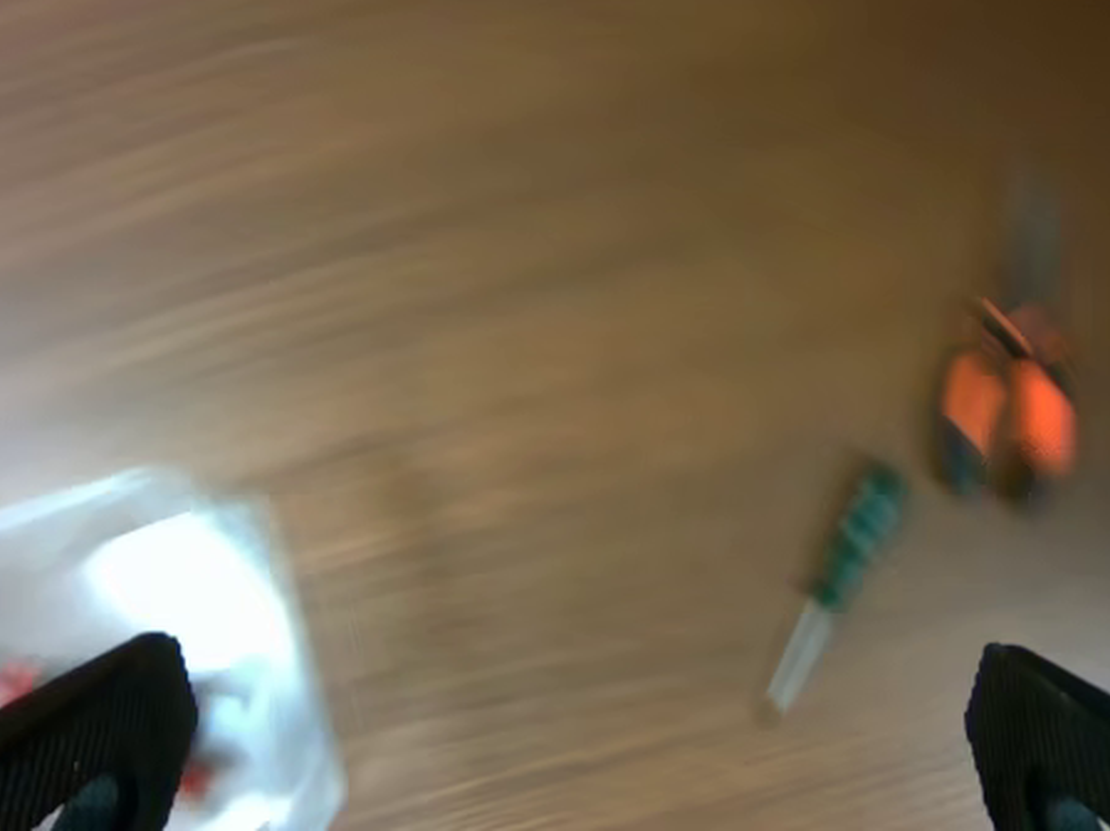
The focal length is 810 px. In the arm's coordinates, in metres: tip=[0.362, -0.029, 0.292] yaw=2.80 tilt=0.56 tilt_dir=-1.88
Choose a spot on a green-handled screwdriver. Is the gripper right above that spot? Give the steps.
Green-handled screwdriver: pixel (868, 523)
Going straight down, the gripper lands at: (592, 534)
Gap right in the picture ≈ 0.137 m
Gap up in the picture ≈ 0.006 m
Picture right, in the arm's axes = (cos(yaw), sin(yaw)) = (cos(2.80), sin(2.80)) = (-0.942, 0.335)
Picture up, in the arm's axes = (-sin(yaw), cos(yaw)) = (-0.335, -0.942)
Move = gap right × picture right + gap up × picture up = 0.137 × (-0.942, 0.335) + 0.006 × (-0.335, -0.942) = (-0.131, 0.040) m
New position = tip + move = (0.362, -0.029) + (-0.131, 0.040) = (0.231, 0.011) m
Length of the move = √((-0.131)² + 0.040²) = 0.137 m
Lined up (within 0.02 m)? 0.137 ≥ 0.02, so no
